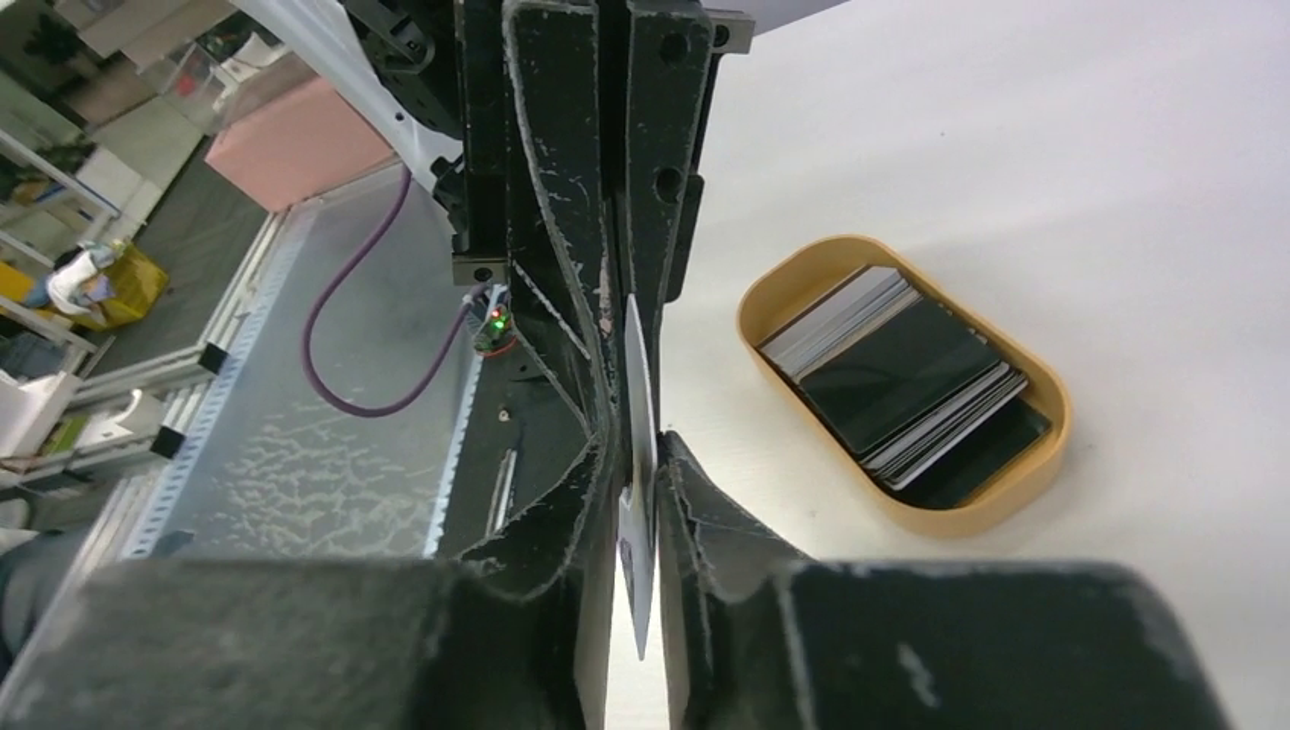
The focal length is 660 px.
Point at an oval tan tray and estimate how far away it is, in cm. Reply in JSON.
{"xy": [826, 262], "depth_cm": 41.4}
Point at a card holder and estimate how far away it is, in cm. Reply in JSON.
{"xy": [969, 482], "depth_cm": 32.5}
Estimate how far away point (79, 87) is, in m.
4.462
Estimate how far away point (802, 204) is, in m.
0.494
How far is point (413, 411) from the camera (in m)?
0.553
